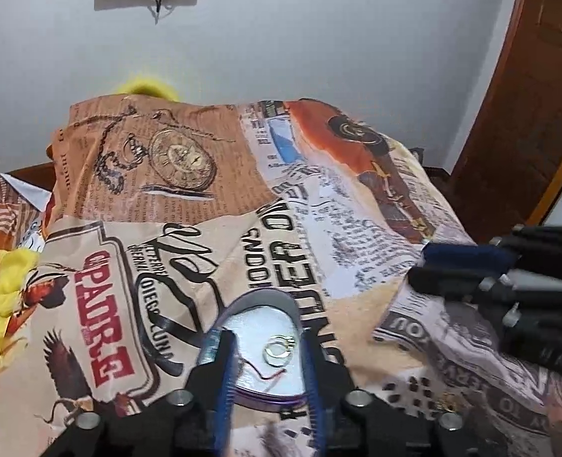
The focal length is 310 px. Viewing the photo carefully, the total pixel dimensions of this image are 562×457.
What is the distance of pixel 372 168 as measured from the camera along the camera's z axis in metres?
0.630

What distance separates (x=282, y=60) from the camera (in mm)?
1277

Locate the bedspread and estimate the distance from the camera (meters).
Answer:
(180,220), 0.445 meters

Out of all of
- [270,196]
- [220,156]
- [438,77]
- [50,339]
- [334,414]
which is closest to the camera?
[334,414]

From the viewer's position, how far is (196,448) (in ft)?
0.193

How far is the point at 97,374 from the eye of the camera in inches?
7.42

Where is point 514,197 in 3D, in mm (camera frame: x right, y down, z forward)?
(1500, -247, 1554)

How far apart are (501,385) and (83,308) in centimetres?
39.3

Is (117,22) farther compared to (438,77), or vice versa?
(438,77)

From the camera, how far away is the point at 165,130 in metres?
0.516

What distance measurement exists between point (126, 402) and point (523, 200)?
212.3 cm

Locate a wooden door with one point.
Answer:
(560, 65)

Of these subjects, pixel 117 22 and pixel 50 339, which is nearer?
pixel 50 339

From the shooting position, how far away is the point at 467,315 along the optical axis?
0.972 ft

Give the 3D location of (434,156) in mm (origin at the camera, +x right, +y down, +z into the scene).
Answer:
(1139, -560, 2049)

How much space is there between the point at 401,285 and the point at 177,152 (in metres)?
0.423

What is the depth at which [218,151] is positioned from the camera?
0.587m

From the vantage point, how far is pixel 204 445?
0.197ft

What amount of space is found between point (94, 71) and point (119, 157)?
3.058 feet
